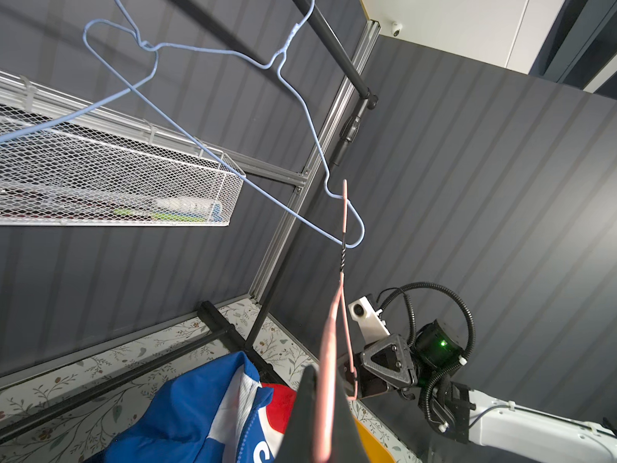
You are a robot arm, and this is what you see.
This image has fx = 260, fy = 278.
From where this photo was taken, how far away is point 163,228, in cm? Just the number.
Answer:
58.8
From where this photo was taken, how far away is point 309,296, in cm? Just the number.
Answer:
92.5
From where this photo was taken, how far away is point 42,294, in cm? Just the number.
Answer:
46.7
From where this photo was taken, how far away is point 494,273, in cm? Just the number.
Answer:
65.4
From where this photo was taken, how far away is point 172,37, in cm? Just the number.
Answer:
41.5
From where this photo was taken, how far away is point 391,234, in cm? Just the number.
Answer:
78.0
